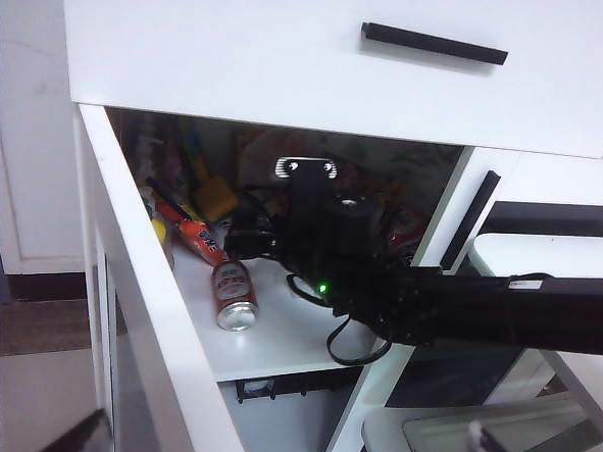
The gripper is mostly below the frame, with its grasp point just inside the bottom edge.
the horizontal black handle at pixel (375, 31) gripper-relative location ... right by 1.6 inches / up by 1.9 inches / forward by 14.2 inches
